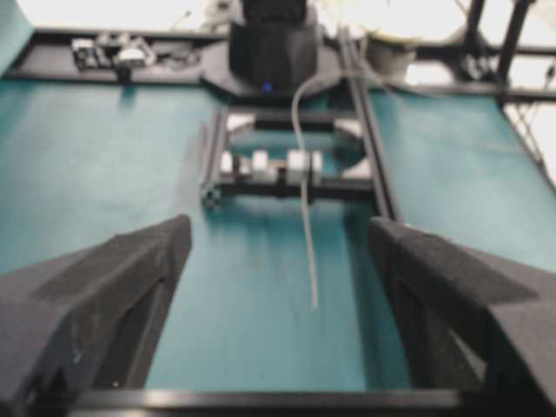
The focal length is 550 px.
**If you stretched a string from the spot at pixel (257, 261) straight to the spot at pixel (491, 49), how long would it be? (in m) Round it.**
0.61 metres

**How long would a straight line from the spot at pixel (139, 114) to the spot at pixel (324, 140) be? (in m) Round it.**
0.24 metres

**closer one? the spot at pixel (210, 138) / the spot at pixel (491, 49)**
The spot at pixel (210, 138)

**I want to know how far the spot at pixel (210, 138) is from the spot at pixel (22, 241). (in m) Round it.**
0.22 metres

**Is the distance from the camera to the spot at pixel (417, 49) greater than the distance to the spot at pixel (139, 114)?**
Yep

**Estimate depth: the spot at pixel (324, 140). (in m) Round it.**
0.67 metres

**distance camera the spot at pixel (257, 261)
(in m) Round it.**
0.50 metres

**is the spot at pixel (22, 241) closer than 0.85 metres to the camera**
Yep

